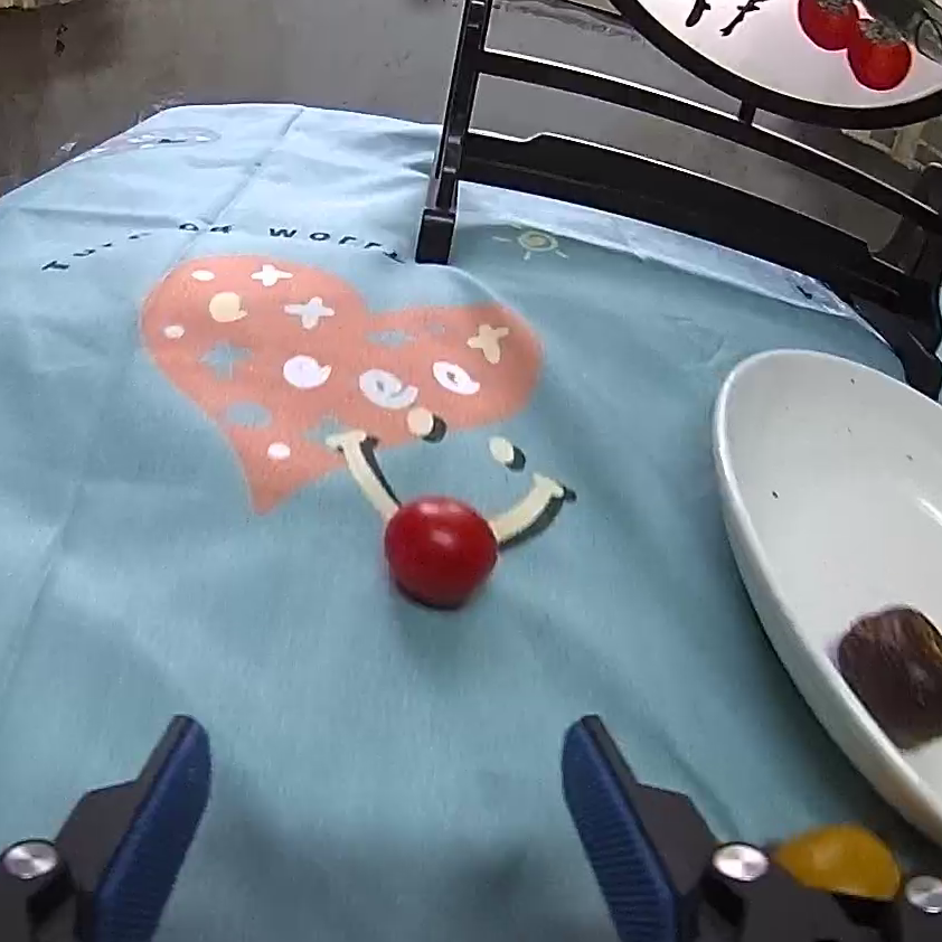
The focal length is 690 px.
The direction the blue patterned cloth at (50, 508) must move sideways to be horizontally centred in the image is right.
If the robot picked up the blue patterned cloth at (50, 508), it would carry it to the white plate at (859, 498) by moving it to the right in the frame.
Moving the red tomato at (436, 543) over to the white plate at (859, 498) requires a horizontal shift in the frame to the right.
